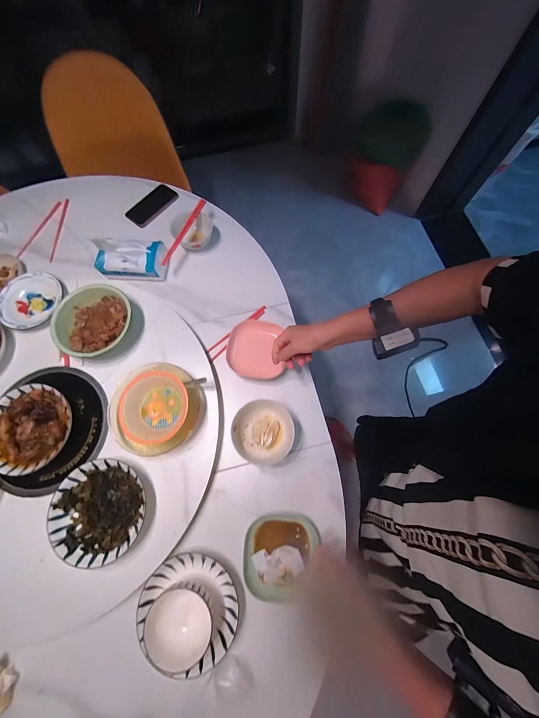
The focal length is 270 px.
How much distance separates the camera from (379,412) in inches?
54.09

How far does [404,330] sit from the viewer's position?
16.85 inches

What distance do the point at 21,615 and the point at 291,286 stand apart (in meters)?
1.601

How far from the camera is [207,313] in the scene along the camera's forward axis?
70.5cm

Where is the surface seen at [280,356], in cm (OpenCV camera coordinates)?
(2.3, -0.6, 54.5)

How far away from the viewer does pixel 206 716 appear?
47.3cm

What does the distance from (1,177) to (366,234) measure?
2537 millimetres

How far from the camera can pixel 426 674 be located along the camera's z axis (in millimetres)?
322

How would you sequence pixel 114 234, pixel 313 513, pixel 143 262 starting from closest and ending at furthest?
pixel 313 513
pixel 143 262
pixel 114 234

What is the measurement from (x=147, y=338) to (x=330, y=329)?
440 millimetres

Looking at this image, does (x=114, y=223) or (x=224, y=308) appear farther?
(x=114, y=223)

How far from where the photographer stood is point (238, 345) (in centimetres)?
63.3

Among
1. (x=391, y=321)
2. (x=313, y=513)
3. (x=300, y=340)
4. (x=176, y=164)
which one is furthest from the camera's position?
(x=176, y=164)

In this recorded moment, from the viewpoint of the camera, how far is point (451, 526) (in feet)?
0.915

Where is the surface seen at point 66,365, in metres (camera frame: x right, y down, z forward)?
(-0.473, 0.014, 0.625)

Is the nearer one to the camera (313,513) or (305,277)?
(313,513)

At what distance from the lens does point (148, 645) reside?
46.1 cm

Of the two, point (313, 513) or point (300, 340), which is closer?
point (300, 340)

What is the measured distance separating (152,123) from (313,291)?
1.086 m

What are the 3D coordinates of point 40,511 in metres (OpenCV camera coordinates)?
(-0.459, 0.306, 0.537)

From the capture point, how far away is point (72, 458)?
0.566m

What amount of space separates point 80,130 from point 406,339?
4.559 feet

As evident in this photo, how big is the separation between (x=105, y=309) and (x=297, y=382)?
49.8cm
